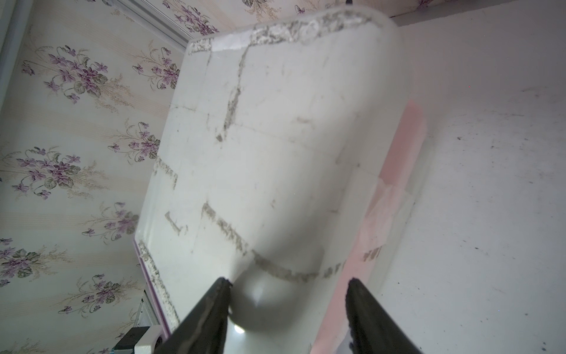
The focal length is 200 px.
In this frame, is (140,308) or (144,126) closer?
(144,126)

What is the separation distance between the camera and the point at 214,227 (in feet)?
0.37

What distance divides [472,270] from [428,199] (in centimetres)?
7.7

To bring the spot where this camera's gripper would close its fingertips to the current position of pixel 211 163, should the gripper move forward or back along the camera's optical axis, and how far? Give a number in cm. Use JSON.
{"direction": "forward", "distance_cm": 3.3}

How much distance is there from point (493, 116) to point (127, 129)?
2.501ft

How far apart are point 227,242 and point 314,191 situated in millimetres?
54

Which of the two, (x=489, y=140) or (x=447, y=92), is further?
(x=447, y=92)

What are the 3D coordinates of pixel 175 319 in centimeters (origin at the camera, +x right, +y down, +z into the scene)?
(-6.9, 8.4, 12.5)

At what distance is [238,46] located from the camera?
13.0 cm

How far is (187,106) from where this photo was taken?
6.87 inches

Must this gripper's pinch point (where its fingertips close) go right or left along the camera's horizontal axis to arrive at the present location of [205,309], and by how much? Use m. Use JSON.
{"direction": "left", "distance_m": 0.030}

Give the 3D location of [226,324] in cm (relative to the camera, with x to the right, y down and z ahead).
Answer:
(-2.7, 6.4, 9.2)

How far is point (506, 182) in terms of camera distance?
0.663 feet

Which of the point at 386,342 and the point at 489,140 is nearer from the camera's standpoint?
the point at 386,342

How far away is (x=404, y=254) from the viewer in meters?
0.24

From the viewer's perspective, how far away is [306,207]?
7.8 centimetres

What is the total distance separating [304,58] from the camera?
0.09 m

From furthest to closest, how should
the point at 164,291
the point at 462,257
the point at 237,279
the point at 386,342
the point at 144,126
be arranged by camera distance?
the point at 144,126
the point at 462,257
the point at 164,291
the point at 237,279
the point at 386,342

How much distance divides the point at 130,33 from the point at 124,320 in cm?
82.2

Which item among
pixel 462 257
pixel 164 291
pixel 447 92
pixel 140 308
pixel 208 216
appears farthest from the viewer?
pixel 140 308

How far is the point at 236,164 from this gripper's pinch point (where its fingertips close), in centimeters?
6.4

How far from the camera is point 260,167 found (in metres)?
0.10

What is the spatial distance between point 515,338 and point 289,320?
0.25 m

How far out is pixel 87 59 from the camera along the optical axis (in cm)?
48.0

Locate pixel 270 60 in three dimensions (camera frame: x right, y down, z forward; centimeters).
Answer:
(-0.8, -5.7, 10.5)

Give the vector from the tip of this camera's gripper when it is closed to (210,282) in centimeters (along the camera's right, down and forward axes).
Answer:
(-4.0, 0.2, 1.0)

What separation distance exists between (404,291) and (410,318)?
2.6 cm
